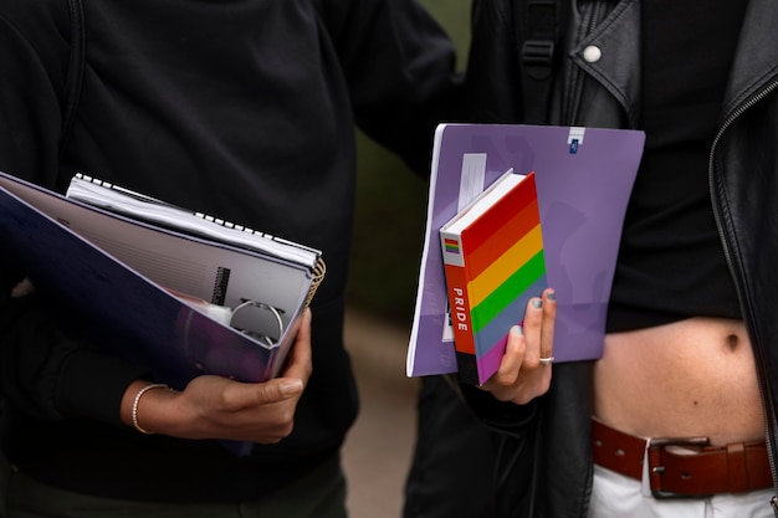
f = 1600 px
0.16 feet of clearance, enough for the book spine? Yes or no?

Yes.

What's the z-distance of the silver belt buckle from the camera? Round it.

6 feet.

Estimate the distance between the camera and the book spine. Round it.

5 feet.

